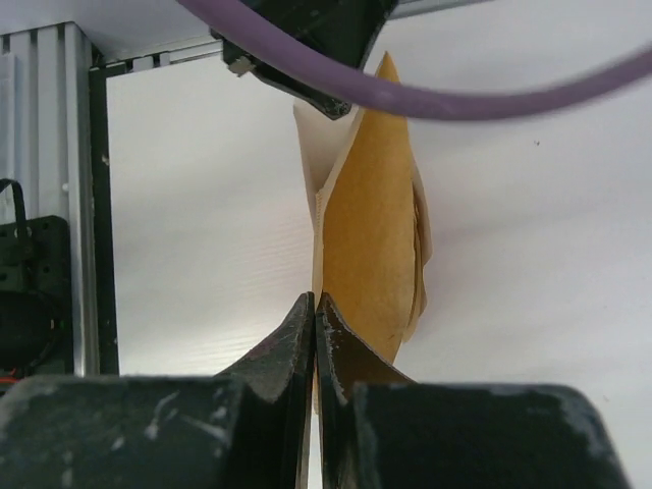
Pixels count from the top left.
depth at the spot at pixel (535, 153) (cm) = 34.2
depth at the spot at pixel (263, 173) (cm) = 35.9
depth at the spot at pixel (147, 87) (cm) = 38.9
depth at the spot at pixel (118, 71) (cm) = 41.2
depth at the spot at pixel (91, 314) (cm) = 35.0
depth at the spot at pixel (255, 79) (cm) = 38.0
